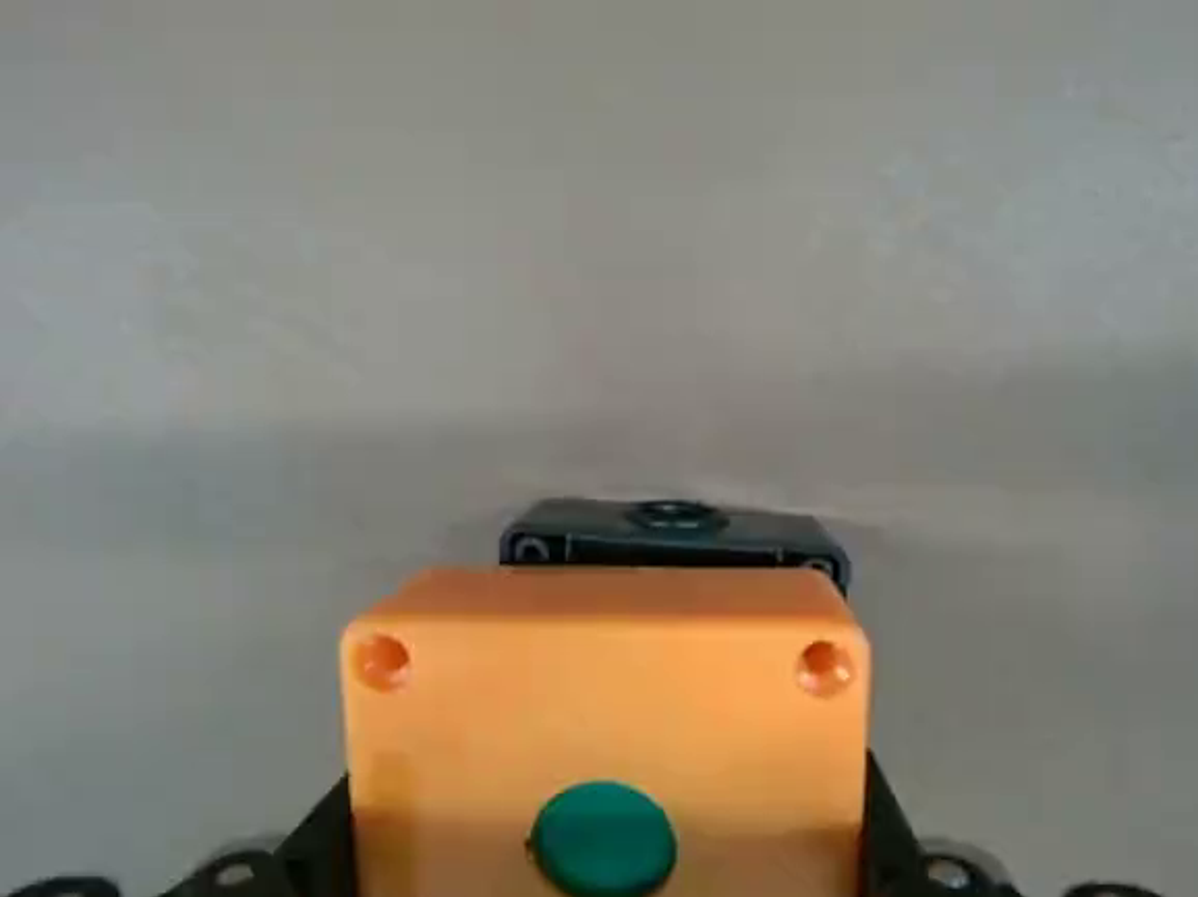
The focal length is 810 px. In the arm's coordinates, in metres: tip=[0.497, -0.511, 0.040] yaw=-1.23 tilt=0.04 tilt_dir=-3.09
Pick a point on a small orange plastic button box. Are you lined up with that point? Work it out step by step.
Small orange plastic button box: at (606, 777)
Where the gripper would land: (624, 767)
Error right in the image ≈ 0.000 m
Error up in the image ≈ 0.018 m
Image right, in the arm's axes = (cos(yaw), sin(yaw)) = (cos(-1.23), sin(-1.23)) = (0.334, -0.942)
Image up, in the arm's axes = (-sin(yaw), cos(yaw)) = (0.942, 0.334)
Move = error right × image right + error up × image up = 0.000 × (0.334, -0.942) + 0.018 × (0.942, 0.334) = (0.017, 0.006) m
Target = tip + move = (0.497, -0.511) + (0.017, 0.006) = (0.514, -0.505) m
Length of the move = √(0.017² + 0.006²) = 0.018 m
Lined up (within 0.02 m)? 0.018 < 0.02, so yes
